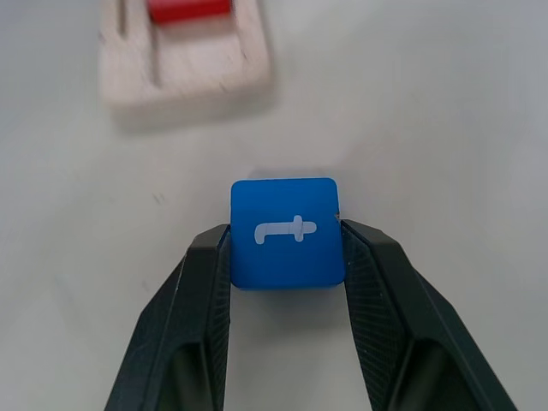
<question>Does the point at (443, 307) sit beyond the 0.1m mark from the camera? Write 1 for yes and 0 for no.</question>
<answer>0</answer>
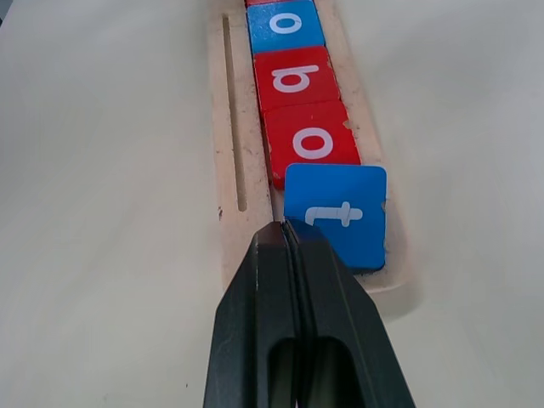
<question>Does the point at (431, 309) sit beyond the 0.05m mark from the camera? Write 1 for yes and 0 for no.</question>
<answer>1</answer>
